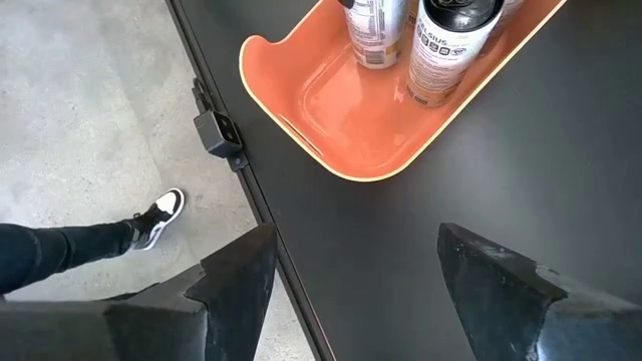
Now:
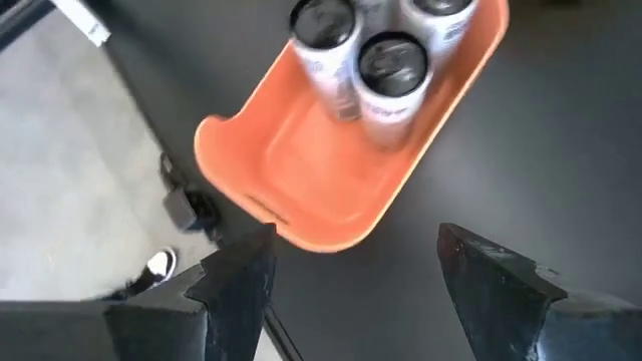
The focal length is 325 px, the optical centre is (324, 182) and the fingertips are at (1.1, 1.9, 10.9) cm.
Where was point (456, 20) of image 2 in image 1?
out of view
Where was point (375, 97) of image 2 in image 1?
[438, 28]
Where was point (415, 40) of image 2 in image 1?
out of view
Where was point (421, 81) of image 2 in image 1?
[490, 19]
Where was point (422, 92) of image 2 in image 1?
[484, 36]
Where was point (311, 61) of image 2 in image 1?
out of view
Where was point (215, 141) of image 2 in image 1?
[258, 61]
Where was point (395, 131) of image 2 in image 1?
[445, 78]
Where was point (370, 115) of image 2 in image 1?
[423, 52]
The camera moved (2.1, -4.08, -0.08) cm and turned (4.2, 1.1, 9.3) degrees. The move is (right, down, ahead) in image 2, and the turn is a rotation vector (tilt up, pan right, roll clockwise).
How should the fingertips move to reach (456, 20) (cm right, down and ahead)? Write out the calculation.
Match in image 1: out of view, so can't triangulate
Estimated depth ≈ 24.0 cm
Right of the camera ≈ 9.9 cm
Down from the camera ≈ -12.1 cm
Offset = (right, down, depth) − fingertips = (9.9, -12.1, 24.0) − (1.1, 1.9, 10.9) = (8.8, -14.0, 13.1) cm
Between the fingers? no
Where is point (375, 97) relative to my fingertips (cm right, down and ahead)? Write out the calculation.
Match in image 1: (438, 28)
Lens distortion: small
Without the rotation = (438, 28) rotated by (-4.2, -1.1, -9.3) degrees = (404, 42)
Disparity in y = 42 − 97 = -55 px
Pixels from centre = 42 − 182 = -140 px
Depth = (focal length × move down − pixels from centre × move ahead) ÷ disparity = (325 × (-4.08) − (-140) × (-0.08)) ÷ (-55) = (-1326 − 11.2) ÷ (-55) = -1337.2 ÷ (-55) = 24.3 cm
Right of the camera = (x − centre x) × depth ÷ focal length = (375 − 324) × 24.3 ÷ 325 = 3.8 cm
Down from the camera = (y − centre y) × depth ÷ focal length = (97 − 182) × 24.3 ÷ 325 = -6.4 cm
Offset = (right, down, depth) − fingertips = (3.8, -6.4, 24.3) − (1.1, 1.9, 10.9) = (2.7, -8.3, 13.4) cm
Between the fingers? no
